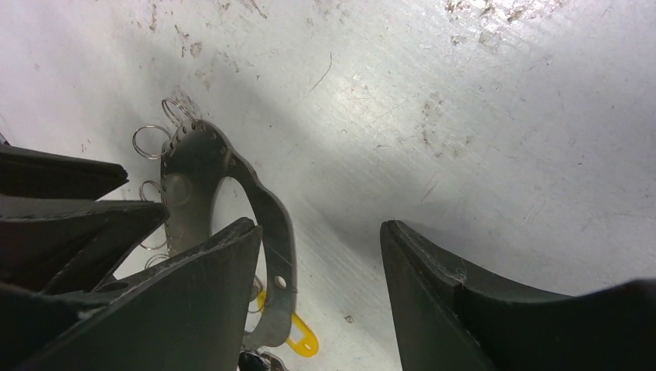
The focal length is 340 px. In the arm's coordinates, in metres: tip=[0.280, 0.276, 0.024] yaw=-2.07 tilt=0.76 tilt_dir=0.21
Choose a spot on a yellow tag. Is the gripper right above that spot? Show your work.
Yellow tag: pixel (306, 348)
Going straight down, the gripper lands at: (339, 211)
Gap right in the image ≈ -0.021 m
Gap up in the image ≈ -0.097 m
Image right, in the arm's axes = (cos(yaw), sin(yaw)) = (cos(-2.07), sin(-2.07)) = (-0.479, -0.878)
Image up, in the arm's axes = (-sin(yaw), cos(yaw)) = (0.878, -0.479)
Move = gap right × image right + gap up × image up = -0.021 × (-0.479, -0.878) + (-0.097) × (0.878, -0.479) = (-0.075, 0.065) m
New position = tip + move = (0.280, 0.276) + (-0.075, 0.065) = (0.205, 0.341) m
Distance to move = √((-0.075)² + 0.065²) = 0.099 m
Lined up (within 0.02 m)? 0.099 ≥ 0.02, so no
